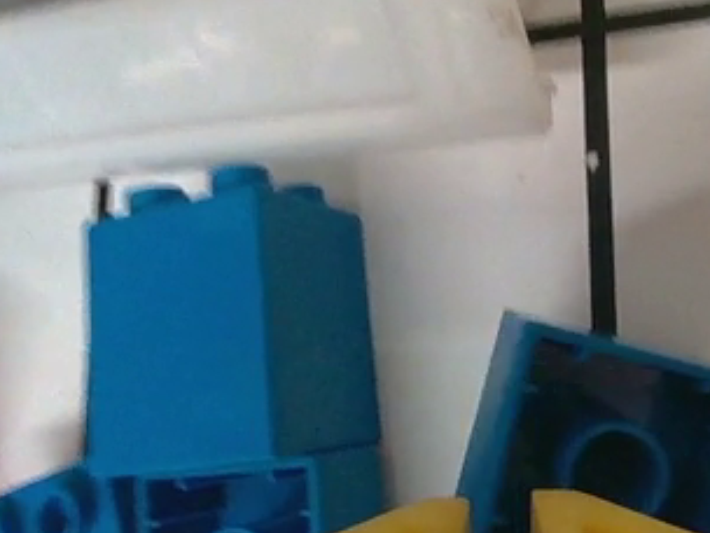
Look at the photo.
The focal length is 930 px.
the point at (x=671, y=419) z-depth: 118 millimeters
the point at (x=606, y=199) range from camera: 139 millimeters
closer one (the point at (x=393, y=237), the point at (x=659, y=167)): The point at (x=659, y=167)
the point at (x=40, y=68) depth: 140 millimeters
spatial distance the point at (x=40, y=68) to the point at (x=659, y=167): 93 millimeters
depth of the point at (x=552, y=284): 142 millimeters
